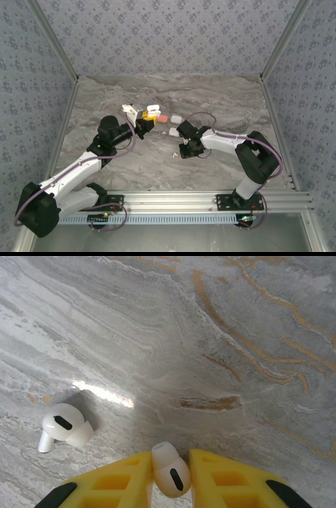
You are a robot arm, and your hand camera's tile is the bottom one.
If you measured the white earbud seen at column 172, row 476 with a tape, what would you get along its longest side (meters)?
About 0.023 m, I think.
Please work out how wide the white earbud seen at column 172, row 476 is. I need it in meters.
That'd be about 0.014 m.
What's the camera's distance to the white earbud seen at column 172, row 476 (meters)?
The camera is 0.082 m from the white earbud seen at column 172, row 476.
